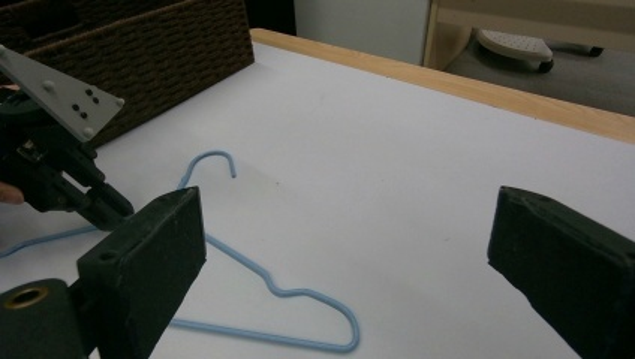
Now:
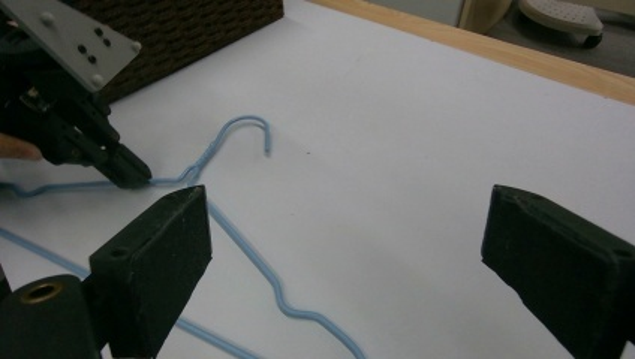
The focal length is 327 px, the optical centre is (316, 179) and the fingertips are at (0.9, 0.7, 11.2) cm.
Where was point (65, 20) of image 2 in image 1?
[62, 85]
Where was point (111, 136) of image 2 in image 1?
[97, 177]
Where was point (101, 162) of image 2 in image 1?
[83, 207]
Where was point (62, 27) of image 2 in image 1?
[59, 91]
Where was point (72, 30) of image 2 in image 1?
[68, 93]
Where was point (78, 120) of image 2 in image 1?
[67, 165]
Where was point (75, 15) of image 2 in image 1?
[70, 80]
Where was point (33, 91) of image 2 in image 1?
[29, 144]
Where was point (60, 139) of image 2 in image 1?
[49, 187]
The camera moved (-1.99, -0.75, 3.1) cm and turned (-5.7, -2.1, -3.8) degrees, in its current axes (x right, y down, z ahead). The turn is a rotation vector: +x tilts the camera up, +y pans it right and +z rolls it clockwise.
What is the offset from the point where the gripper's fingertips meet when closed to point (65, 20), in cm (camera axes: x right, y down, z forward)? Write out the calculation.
Match in image 1: (62, 85)
Lens distortion: too large to triangulate
Depth by eye ≈ 19.6 cm
Right of the camera ≈ -15.3 cm
Down from the camera ≈ -9.7 cm
From the fingertips = (right, down, depth) − fingertips = (-15.3, -9.7, 19.6) − (0.9, 0.7, 11.2) = (-16.2, -10.4, 8.4) cm
Between the fingers? no
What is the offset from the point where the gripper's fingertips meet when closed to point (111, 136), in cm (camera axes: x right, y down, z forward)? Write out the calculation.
Match in image 1: (97, 177)
Lens distortion: small
With the camera's turn undone = (97, 177) rotated by (5.7, 2.1, 3.8) degrees = (114, 131)
Shift in y = 131 − 136 = -5 px, too small to triangulate
Depth by eye ≈ 26.5 cm
Right of the camera ≈ -16.8 cm
Down from the camera ≈ -3.5 cm
From the fingertips = (right, down, depth) − fingertips = (-16.8, -3.5, 26.5) − (0.9, 0.7, 11.2) = (-17.7, -4.2, 15.3) cm
Between the fingers? no
